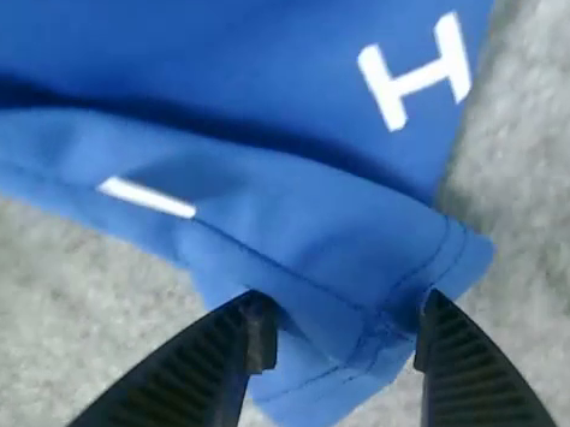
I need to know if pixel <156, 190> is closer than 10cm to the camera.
no
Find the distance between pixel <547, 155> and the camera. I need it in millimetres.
~118mm
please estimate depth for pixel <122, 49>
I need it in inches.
~4.9in
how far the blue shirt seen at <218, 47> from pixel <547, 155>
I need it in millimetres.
~76mm
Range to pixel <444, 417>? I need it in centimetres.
~8.8cm
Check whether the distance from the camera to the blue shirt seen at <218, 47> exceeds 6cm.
yes
